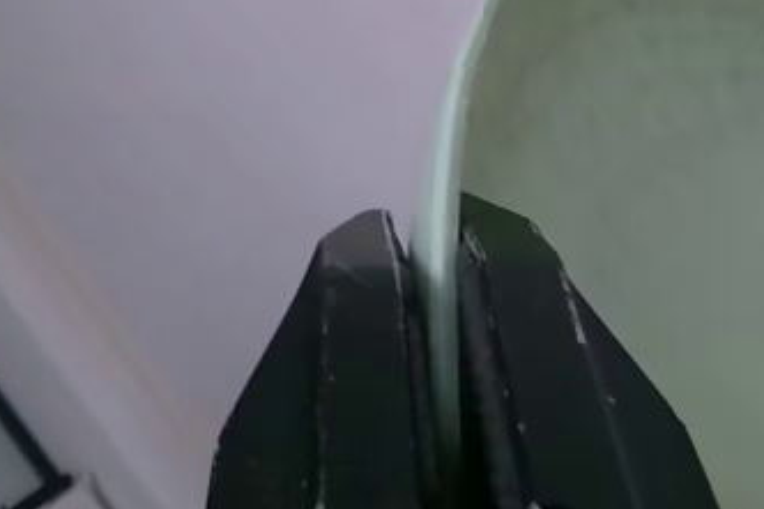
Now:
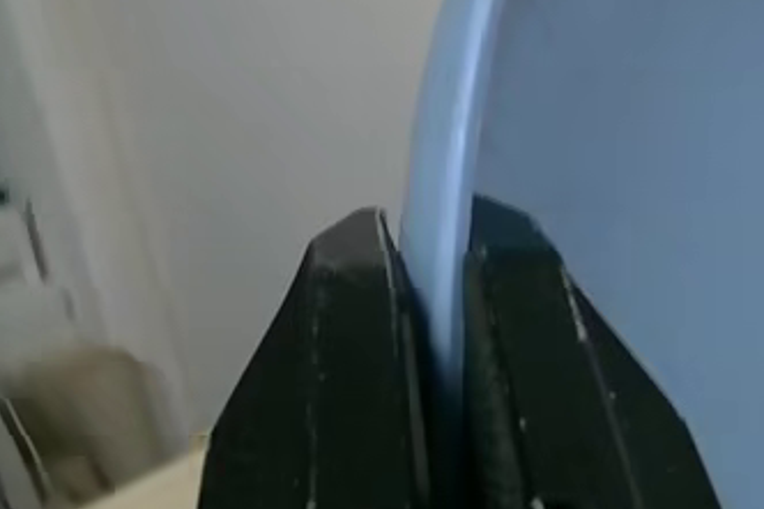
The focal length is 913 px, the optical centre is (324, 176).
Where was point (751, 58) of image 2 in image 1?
hidden
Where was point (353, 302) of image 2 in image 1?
on the gripper
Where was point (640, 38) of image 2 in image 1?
hidden
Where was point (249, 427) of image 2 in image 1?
on the gripper
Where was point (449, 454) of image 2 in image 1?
on the gripper
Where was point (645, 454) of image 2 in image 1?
on the gripper
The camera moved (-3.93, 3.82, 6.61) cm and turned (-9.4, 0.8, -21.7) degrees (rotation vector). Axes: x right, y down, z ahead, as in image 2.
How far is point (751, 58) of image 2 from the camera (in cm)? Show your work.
Match in image 1: hidden, so can't triangulate
Depth by eye ≈ 14.9 cm
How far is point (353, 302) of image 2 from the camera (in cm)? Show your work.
Match in image 1: it moves with the camera, so can't triangulate
Depth by eye ≈ 7.2 cm
